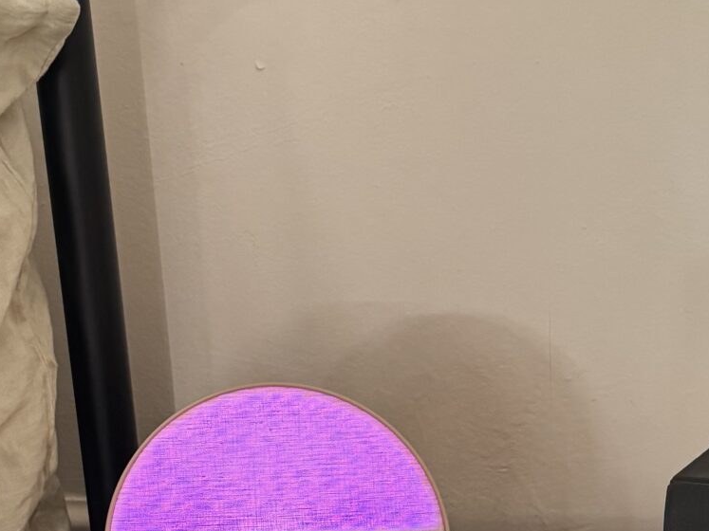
Depth-wise, which is further back, the spot at x=281, y=232 or the sunrise alarm clock at x=275, y=518?
Answer:
spot at x=281, y=232
Work out how far the purple light panel on clock at x=272, y=474 is from the camera's viewpoint. In m, please.
Answer:
1.14
Tell me the distance from the viewpoint to the spot at x=515, y=93. In m, please.
Answer:
1.29
What is the true 3D distance from the purple light panel on clock at x=272, y=474 to the spot at x=281, y=232? In m, please.
Answer:
0.28
